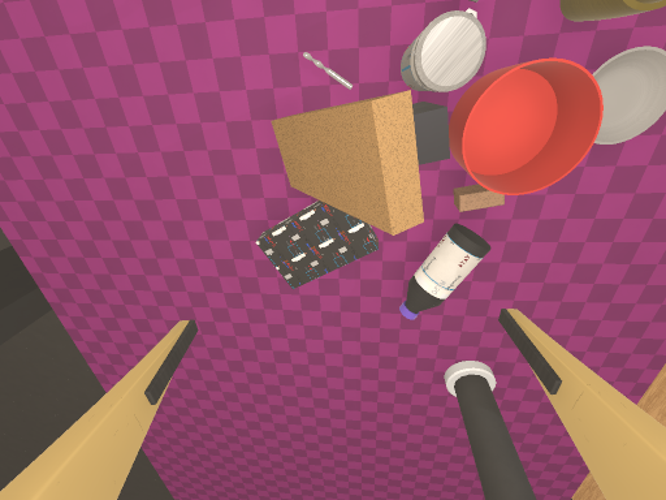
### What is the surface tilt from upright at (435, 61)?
Approximately 90°

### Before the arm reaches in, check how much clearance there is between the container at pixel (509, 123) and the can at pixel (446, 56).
Approximately 3.1 centimeters

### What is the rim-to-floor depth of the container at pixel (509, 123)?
Approximately 7.0 centimeters

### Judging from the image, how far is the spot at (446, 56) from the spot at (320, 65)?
Approximately 17.5 centimeters

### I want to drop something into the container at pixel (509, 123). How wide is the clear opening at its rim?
Approximately 12.5 centimeters

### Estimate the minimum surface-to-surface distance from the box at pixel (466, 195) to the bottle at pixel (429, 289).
Approximately 2.2 centimeters

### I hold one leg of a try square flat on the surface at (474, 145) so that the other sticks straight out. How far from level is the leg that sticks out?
Approximately 90°

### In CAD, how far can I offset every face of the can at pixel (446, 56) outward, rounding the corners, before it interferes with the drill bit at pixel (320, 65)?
Approximately 5.8 centimeters

